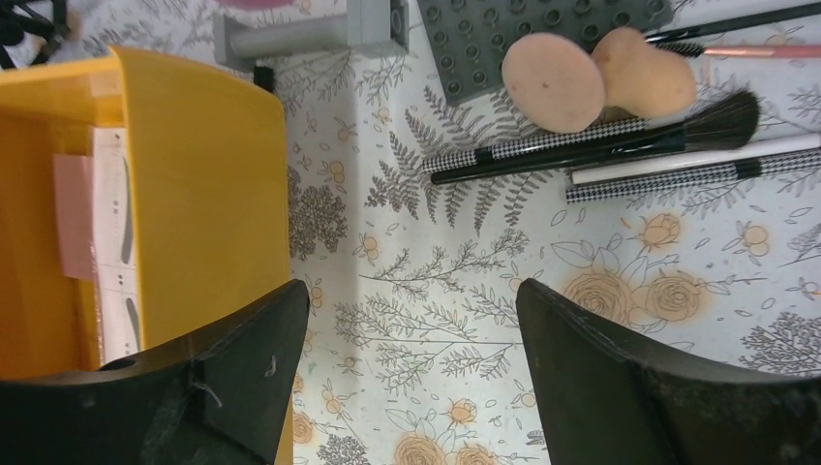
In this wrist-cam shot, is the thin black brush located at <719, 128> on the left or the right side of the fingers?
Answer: right
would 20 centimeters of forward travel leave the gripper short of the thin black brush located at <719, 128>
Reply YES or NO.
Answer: NO
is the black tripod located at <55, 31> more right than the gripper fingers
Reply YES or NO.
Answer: NO
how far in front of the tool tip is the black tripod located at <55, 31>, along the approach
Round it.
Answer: 11 inches
